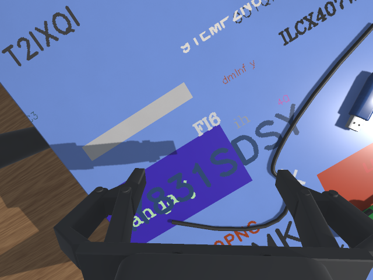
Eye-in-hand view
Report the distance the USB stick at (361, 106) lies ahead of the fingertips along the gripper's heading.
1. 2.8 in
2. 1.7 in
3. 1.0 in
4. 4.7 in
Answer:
1. 2.8 in
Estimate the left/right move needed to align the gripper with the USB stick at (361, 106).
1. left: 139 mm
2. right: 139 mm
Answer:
2. right: 139 mm
